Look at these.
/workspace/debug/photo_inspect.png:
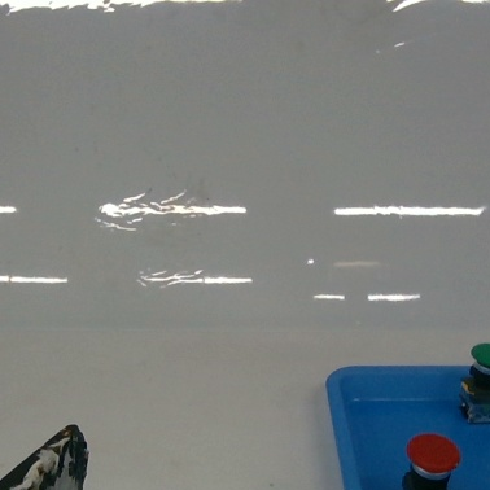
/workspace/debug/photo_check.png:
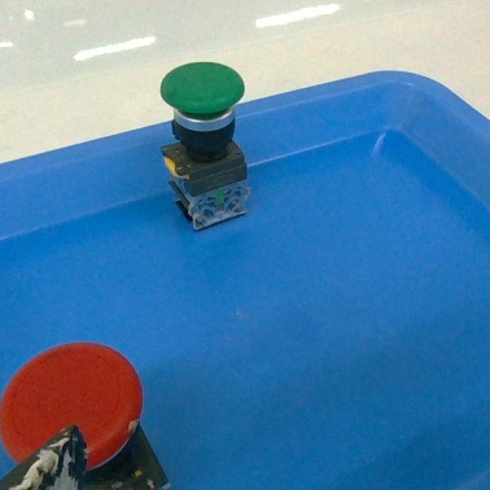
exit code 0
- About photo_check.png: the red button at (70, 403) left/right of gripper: left
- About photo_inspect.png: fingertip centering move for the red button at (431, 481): right by 4.6 in; down by 8.5 in
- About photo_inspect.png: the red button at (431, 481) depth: 14.6 in
